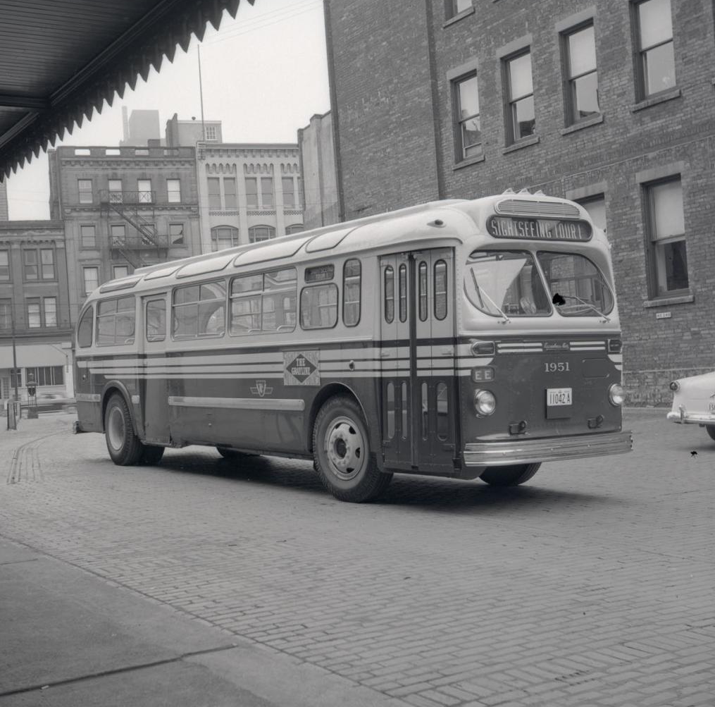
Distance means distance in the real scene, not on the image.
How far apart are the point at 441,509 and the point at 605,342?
243 centimetres

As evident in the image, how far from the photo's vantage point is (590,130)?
76.9ft

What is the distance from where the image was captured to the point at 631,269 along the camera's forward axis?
2273 centimetres

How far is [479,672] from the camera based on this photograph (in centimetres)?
511

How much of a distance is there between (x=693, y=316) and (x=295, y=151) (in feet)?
186

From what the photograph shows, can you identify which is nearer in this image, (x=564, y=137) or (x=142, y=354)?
(x=142, y=354)

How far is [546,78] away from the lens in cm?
2456

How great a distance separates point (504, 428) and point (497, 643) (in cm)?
490

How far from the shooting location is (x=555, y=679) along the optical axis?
495 cm

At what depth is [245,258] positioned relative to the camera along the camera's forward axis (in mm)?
13729

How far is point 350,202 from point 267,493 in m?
20.6

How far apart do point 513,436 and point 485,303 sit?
50.9 inches

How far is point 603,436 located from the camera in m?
11.0

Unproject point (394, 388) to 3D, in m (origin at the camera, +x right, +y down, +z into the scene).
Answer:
(0.36, 0.34, 10.91)

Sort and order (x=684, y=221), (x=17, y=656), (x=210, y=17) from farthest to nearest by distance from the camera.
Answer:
1. (x=684, y=221)
2. (x=17, y=656)
3. (x=210, y=17)

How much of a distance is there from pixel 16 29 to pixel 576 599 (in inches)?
173

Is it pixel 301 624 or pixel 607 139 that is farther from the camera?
pixel 607 139

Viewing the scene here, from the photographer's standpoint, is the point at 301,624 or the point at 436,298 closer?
the point at 301,624

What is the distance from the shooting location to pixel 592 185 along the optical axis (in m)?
23.4

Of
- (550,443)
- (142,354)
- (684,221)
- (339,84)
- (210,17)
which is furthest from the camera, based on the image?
(339,84)

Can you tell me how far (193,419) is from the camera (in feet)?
48.6

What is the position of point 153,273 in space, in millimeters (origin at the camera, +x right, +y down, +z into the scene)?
(-3034, -1197, 16322)

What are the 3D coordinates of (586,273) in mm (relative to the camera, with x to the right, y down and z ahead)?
(2404, -836, 11526)
